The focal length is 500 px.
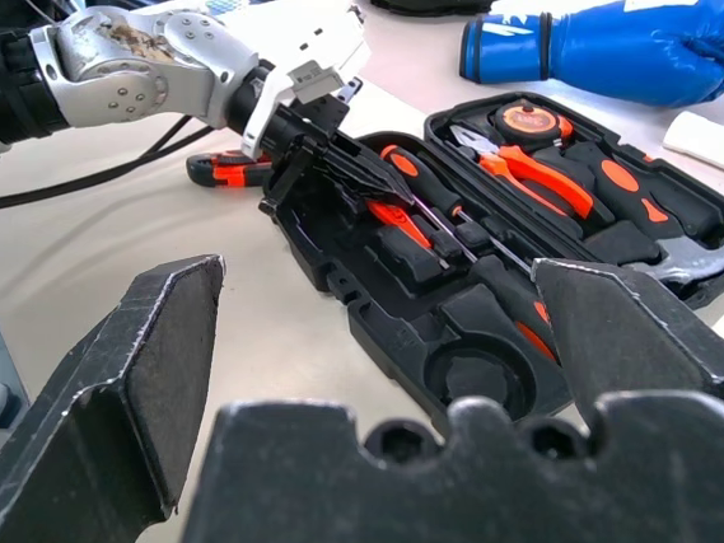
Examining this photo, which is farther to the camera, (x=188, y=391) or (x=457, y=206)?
(x=457, y=206)

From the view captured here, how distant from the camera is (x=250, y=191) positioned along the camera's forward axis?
0.384 meters

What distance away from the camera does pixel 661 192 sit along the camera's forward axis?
14.07 inches

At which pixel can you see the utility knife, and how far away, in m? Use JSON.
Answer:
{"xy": [233, 171], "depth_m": 0.374}

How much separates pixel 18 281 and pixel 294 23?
0.461 metres

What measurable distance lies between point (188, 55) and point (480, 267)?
0.214 metres

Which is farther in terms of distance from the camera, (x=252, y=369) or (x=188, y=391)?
(x=252, y=369)

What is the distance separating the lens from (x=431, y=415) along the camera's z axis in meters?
0.251

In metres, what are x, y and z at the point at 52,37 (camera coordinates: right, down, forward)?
(-0.171, -0.130, 0.265)

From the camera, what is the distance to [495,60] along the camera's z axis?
476mm

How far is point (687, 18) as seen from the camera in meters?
0.414

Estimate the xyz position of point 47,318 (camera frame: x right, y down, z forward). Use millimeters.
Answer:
(-188, 28, 292)

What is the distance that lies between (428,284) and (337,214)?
8.5 cm

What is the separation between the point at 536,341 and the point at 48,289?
29.5 centimetres

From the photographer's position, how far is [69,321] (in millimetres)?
291

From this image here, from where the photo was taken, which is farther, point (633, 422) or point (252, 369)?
point (252, 369)

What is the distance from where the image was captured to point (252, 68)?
311 mm

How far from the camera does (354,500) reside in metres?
0.044
